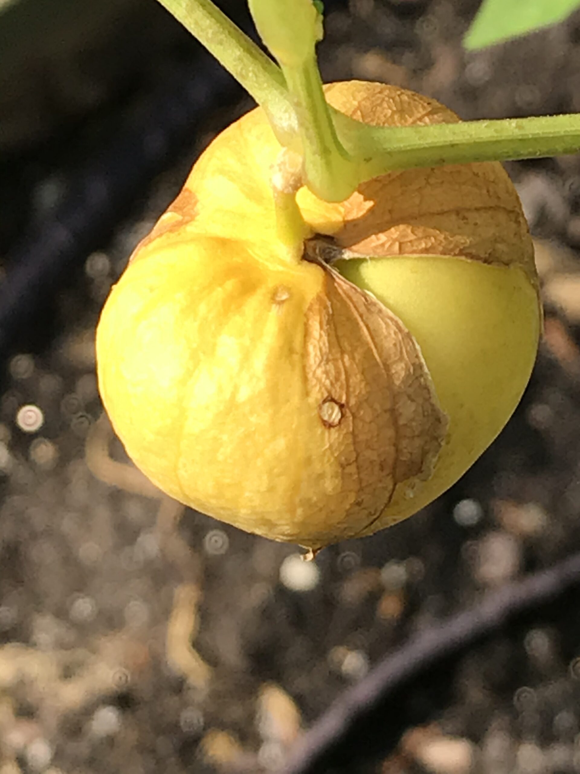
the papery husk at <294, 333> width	46 mm
